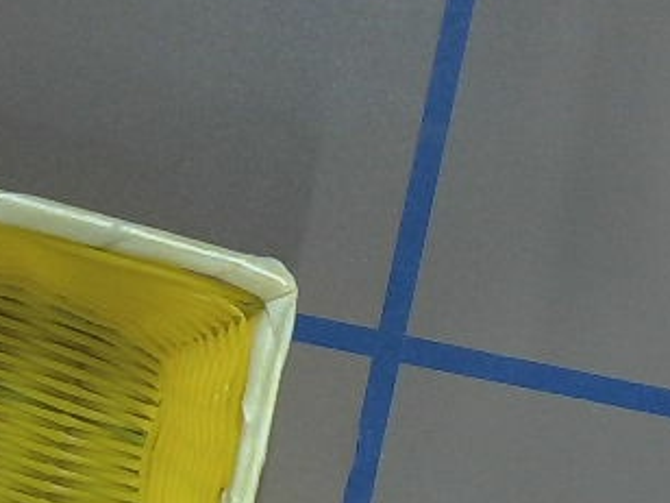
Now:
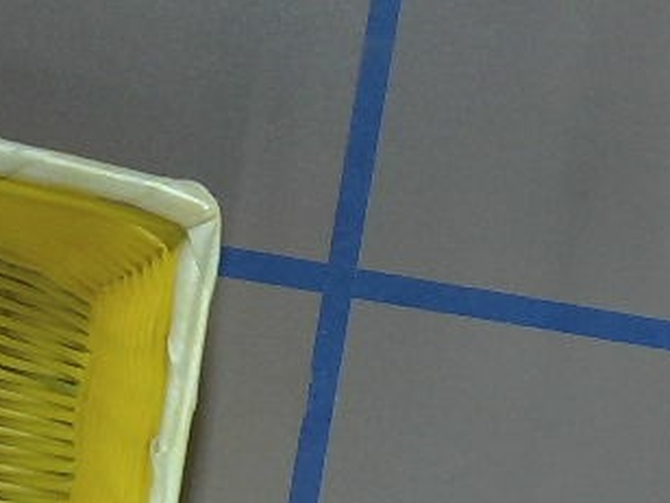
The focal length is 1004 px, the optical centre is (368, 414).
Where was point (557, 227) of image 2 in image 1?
[592, 304]
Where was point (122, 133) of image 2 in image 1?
[194, 203]
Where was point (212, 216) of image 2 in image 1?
[289, 291]
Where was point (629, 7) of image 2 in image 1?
[665, 104]
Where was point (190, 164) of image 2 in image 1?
[257, 234]
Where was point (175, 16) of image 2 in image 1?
[247, 98]
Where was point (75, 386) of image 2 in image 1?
[142, 436]
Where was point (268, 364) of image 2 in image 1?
[319, 421]
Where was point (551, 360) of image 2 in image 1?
[582, 427]
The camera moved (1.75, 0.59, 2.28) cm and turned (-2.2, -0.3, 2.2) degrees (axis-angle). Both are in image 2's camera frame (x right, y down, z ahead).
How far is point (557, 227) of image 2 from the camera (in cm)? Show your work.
Same point in image 1: (592, 304)
Lens distortion: small
With the camera's turn undone = (592, 304) rotated by (2.2, 0.3, -2.2) degrees = (594, 256)
Parallax in x = 594 - 557 = 37 px
Pixels from centre = 594 - 368 = 226 px
Depth = (focal length * move right - pixels from centre * move ahead) / parallax = (1004 * 1.75 - 226 * 2.28) / 37 = (1757 - 515.28) / 37 = 1241.72 / 37 = 33.6 cm
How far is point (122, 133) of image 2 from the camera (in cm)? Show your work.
Same point in image 1: (194, 203)
Lens distortion: small
With the camera's turn undone = (194, 203) rotated by (2.2, 0.3, -2.2) degrees = (189, 169)
Parallax in x = 189 - 122 = 67 px
Pixels from centre = 189 - 368 = -179 px
Depth = (focal length * move right - pixels from centre * move ahead) / parallax = (1004 * 1.75 - (-179) * 2.28) / 67 = (1757 - (-408.12)) / 67 = 2165.12 / 67 = 32.3 cm
